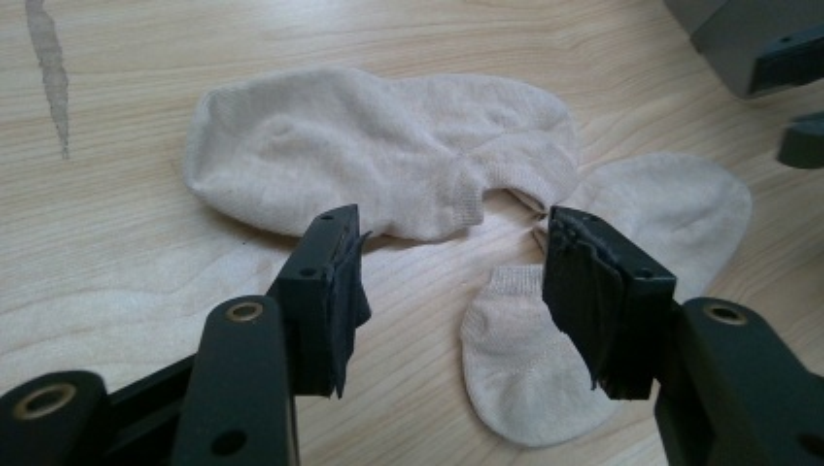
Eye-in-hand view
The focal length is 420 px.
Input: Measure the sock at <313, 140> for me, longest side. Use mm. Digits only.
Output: 181
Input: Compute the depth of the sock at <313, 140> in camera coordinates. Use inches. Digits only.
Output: 7.4
